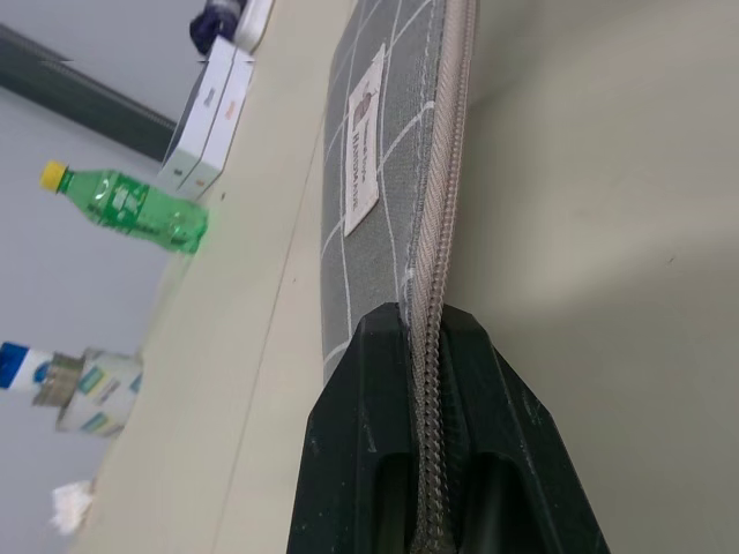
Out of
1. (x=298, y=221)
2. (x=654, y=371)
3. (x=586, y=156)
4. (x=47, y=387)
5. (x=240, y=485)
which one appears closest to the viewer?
(x=654, y=371)

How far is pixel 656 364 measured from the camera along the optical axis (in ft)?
0.30

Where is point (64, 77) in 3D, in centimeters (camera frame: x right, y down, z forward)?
(-51.5, -34.3, 75.9)

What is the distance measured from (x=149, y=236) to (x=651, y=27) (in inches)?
17.87

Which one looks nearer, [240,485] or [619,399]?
[619,399]

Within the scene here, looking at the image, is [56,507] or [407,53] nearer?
[407,53]

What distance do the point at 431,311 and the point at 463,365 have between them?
0.01 m

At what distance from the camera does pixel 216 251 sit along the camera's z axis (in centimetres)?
42.9

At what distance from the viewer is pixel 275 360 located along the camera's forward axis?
251 mm

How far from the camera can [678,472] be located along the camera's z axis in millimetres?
83

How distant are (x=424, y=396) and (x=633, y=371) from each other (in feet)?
0.18

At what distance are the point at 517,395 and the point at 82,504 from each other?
1.834 ft

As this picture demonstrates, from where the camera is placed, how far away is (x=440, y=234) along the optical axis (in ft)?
0.30

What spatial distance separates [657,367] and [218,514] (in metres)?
0.23

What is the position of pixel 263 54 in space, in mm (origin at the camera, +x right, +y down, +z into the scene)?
(-131, -281, 561)

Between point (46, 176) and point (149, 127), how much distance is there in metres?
0.47

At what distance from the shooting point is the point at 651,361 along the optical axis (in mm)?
94

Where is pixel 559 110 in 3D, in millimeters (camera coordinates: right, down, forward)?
(57, -52, 137)

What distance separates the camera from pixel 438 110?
0.344 feet

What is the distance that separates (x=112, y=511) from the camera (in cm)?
40.6

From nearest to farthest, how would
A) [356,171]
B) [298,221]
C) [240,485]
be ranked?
[356,171] → [240,485] → [298,221]

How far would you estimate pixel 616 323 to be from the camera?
0.336 feet

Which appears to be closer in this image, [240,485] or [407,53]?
[407,53]
